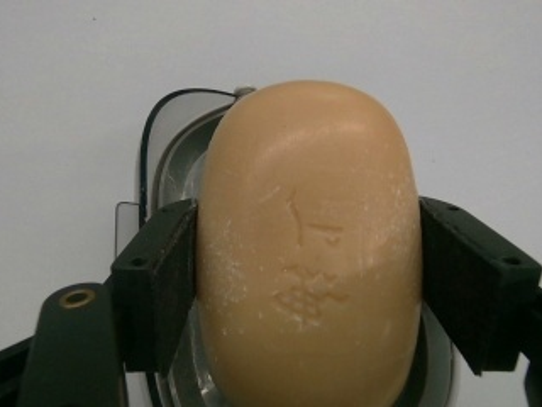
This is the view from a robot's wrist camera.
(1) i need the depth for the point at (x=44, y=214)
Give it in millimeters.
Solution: 166 millimeters.
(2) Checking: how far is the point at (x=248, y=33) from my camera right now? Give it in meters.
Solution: 0.226 meters.
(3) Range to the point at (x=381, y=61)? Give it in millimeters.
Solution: 221 millimeters.
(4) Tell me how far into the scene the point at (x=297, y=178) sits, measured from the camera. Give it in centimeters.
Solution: 7.9 centimeters.
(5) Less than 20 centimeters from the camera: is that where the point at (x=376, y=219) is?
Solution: Yes.
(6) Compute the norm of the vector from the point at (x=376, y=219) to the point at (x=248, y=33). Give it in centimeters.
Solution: 18.7 centimeters.
